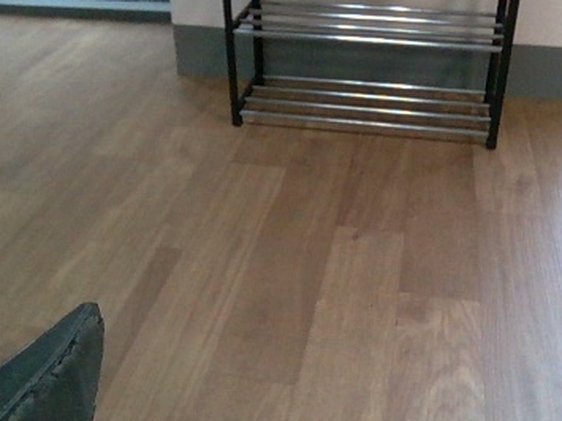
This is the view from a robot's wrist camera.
What's the depth of the surface at (x=398, y=238) in this frame? In cm, please. Digits only.
Answer:
93.5
Find which of the surface at (x=266, y=141) and the surface at (x=79, y=239) lies farther from the camera.
Answer:
surface at (x=266, y=141)
What's the distance from my viewpoint to the surface at (x=285, y=117)? In cm, please. Digits only.
Answer:
125.7
Does the surface at (x=56, y=398) lie farther from the camera than the surface at (x=140, y=252)? Yes or no?
Answer:
no
